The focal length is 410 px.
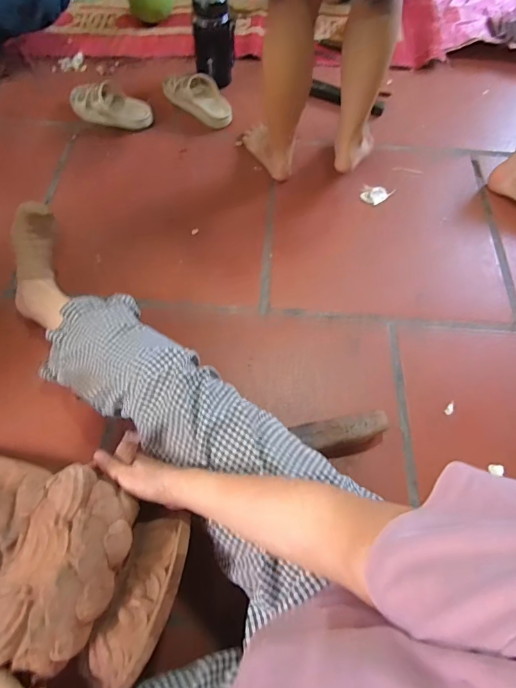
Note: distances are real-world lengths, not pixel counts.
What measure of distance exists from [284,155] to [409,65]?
602mm

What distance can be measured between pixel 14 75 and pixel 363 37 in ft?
3.21

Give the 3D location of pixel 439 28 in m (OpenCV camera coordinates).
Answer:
(0.549, -0.956, 1.189)

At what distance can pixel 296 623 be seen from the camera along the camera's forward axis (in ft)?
1.14

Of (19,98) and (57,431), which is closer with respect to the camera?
(57,431)

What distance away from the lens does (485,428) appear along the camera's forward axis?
0.74m

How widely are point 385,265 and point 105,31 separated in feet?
3.74

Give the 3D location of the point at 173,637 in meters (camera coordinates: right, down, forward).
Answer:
(-0.119, 0.411, 0.602)

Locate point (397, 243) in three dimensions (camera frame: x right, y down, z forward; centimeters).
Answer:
(30.8, -22.3, 89.2)

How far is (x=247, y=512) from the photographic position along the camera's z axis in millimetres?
427

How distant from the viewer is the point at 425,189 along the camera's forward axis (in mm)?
948

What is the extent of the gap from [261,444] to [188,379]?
119mm

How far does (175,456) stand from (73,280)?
1.645ft

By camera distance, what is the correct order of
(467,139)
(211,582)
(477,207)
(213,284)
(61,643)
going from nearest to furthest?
(61,643), (211,582), (213,284), (477,207), (467,139)

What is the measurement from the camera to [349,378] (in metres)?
0.76

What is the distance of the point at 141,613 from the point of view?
17.39 inches

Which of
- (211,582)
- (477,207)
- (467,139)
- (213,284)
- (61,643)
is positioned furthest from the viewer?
(467,139)

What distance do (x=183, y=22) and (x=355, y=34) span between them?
2.539 ft

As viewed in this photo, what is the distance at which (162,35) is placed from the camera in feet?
3.92

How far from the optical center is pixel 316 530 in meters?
0.37

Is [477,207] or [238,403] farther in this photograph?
[477,207]

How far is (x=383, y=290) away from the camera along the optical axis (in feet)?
2.81
